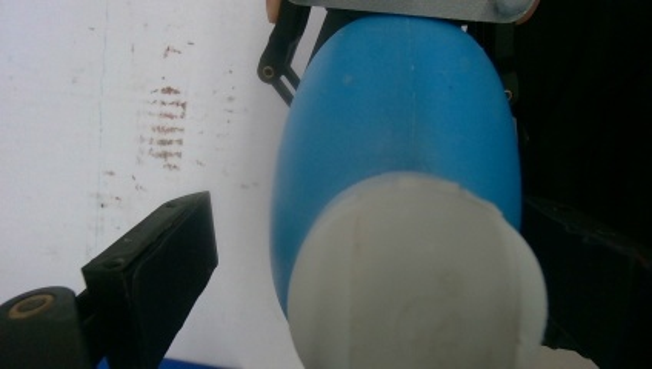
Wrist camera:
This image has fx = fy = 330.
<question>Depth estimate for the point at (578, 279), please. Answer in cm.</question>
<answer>I'd estimate 7.6 centimeters.</answer>
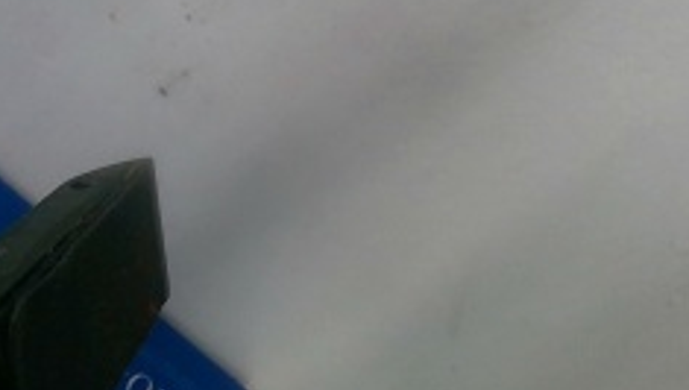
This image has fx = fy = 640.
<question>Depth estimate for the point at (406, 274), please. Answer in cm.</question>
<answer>I'd estimate 18.6 centimeters.</answer>
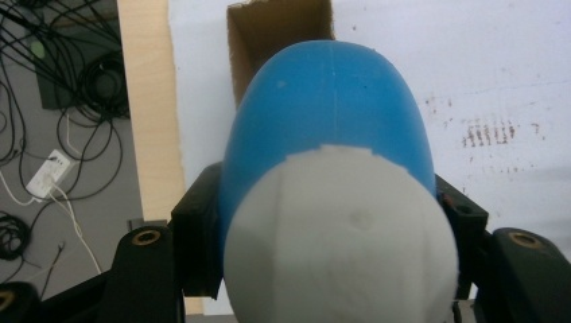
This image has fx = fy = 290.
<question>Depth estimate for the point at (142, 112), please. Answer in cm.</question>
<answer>I'd estimate 46.5 centimeters.</answer>
